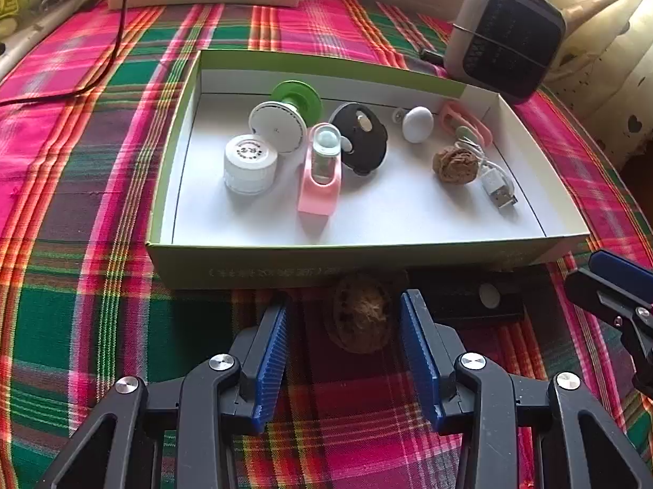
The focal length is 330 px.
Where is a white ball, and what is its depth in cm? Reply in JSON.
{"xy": [418, 123], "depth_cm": 20.6}
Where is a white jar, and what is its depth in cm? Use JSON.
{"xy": [250, 164], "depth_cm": 14.5}
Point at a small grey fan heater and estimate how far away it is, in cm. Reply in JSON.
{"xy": [505, 38], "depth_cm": 25.9}
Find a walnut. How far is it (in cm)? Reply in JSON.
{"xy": [454, 164], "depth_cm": 18.7}
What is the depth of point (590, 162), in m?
0.322
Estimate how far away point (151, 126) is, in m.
0.172
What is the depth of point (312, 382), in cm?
11.7
